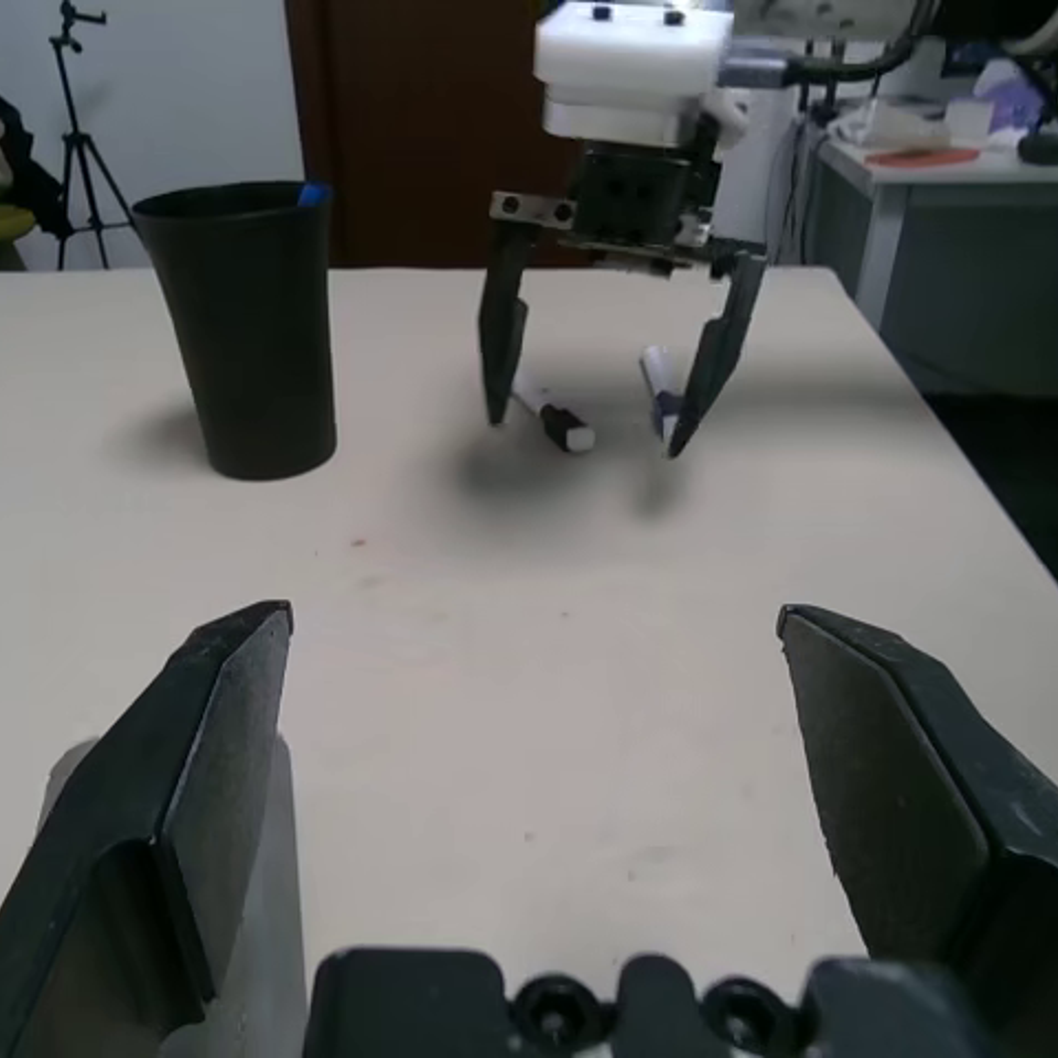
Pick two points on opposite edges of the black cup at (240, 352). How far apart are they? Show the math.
Actual span: about 13.2 cm
Edge pixels: (230, 186), (248, 479)
Span in pixels = sqrt((248 - 230)^2 + (479 - 186)^2) = 294 px
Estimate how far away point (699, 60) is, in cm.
24.8
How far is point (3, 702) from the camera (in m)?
0.27
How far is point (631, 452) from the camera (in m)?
0.39
